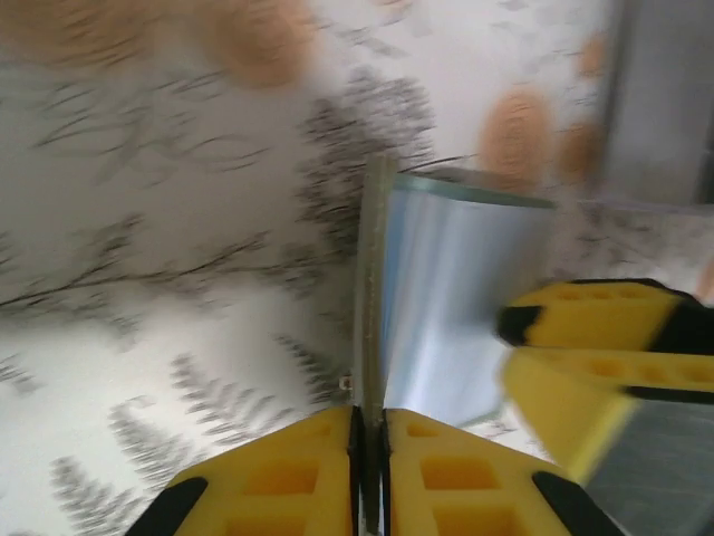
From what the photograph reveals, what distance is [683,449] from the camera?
0.377ft

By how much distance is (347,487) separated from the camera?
0.060 metres

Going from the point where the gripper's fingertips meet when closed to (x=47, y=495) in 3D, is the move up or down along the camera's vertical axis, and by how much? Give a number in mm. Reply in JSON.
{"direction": "down", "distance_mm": 24}

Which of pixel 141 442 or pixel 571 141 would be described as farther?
pixel 571 141

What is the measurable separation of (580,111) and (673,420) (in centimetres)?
12.9

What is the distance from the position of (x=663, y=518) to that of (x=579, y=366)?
0.154 ft

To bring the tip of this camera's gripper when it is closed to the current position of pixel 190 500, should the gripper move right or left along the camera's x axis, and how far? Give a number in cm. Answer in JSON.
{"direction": "left", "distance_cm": 2.4}

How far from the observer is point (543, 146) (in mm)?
178

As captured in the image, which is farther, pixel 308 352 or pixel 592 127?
pixel 592 127

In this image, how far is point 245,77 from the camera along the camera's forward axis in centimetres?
10.8

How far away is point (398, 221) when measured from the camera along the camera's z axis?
0.145 metres

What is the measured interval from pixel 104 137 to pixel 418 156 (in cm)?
9.1

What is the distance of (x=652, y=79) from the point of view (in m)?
0.176

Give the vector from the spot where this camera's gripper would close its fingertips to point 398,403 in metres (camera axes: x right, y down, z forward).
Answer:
(0.013, 0.019, 0.077)

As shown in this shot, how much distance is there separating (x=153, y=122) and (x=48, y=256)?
38 millimetres

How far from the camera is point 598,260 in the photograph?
227 millimetres

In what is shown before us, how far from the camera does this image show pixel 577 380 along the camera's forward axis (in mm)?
123

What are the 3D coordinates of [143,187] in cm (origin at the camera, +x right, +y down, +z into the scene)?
(-5.2, -1.9, 10.3)

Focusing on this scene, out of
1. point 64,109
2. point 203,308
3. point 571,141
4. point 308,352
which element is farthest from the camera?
point 571,141

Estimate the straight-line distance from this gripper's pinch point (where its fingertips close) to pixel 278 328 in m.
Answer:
0.051

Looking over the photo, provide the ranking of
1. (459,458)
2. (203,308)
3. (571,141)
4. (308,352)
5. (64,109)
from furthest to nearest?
(571,141)
(308,352)
(203,308)
(64,109)
(459,458)

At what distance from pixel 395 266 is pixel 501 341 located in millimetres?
65

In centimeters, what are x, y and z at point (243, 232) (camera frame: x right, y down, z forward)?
(-3.2, -1.0, 11.9)

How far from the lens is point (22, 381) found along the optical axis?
0.100m

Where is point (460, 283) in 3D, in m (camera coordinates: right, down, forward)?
(0.038, 0.006, 0.167)

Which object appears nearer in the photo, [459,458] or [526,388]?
[459,458]

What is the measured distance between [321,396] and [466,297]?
0.068 meters
